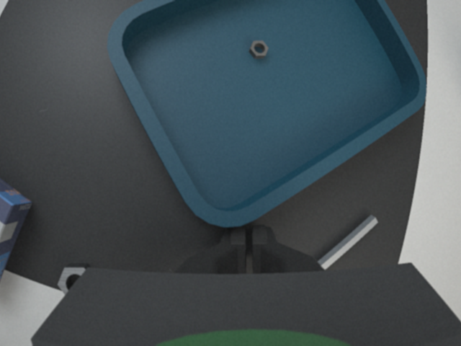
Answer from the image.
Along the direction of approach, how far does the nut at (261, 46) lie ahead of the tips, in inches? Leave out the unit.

1.4

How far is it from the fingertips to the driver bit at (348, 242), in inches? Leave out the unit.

2.5

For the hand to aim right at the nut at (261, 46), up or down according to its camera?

up

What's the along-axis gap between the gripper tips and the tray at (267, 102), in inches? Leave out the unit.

1.1

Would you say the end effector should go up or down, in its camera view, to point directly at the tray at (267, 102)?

up

